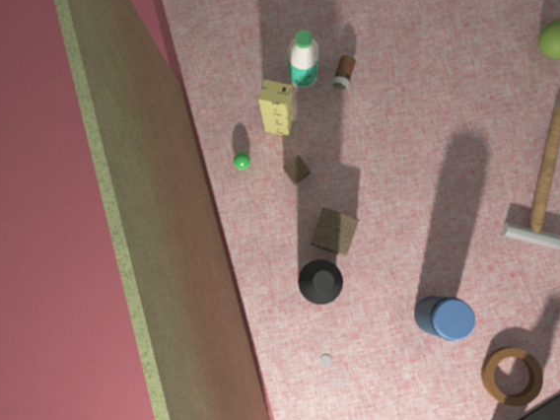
Input: Distance of the bottle located at (303, 60) from camera < 720 mm?
Output: no
Input: Distance from the bottle located at (303, 60) to the box located at (334, 232)?
Output: 329 mm
Input: Depth reading at the box located at (334, 232)?
Output: 1023 mm
Input: How far away from the viewer does the hammer located at (542, 190) sit?
Output: 1049 mm
Input: The spot at pixel (547, 136) further away than the spot at pixel (226, 255)?
Output: no
Input: Let me know the depth of the spot at pixel (503, 356).
Output: 1005 mm
